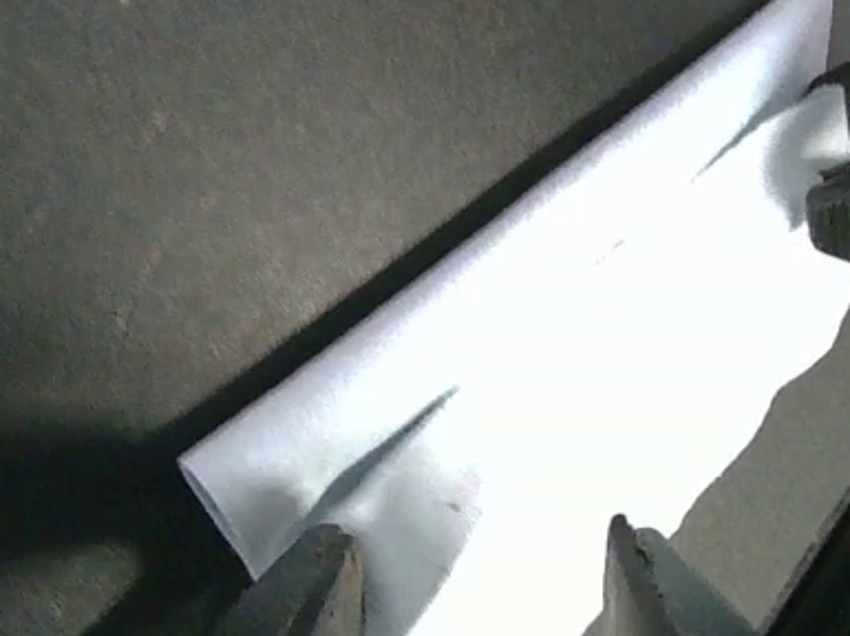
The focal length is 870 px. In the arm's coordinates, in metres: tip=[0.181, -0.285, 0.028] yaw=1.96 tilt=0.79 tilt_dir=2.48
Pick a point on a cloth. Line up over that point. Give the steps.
Cloth: pixel (575, 374)
Spot straight below the gripper: (398, 527)
Error right in the picture ≈ 0.032 m
Error up in the picture ≈ 0.015 m
Picture right, in the arm's axes = (cos(yaw), sin(yaw)) = (cos(1.96), sin(1.96)) = (-0.379, 0.925)
Picture up, in the arm's axes = (-sin(yaw), cos(yaw)) = (-0.925, -0.379)
Move = error right × picture right + error up × picture up = 0.032 × (-0.379, 0.925) + 0.015 × (-0.925, -0.379) = (-0.026, 0.024) m
New position = tip + move = (0.181, -0.285) + (-0.026, 0.024) = (0.155, -0.261) m
Distance to move = √((-0.026)² + 0.024²) = 0.035 m
Lined up before the move (within 0.02 m)? 0.035 ≥ 0.02, so no
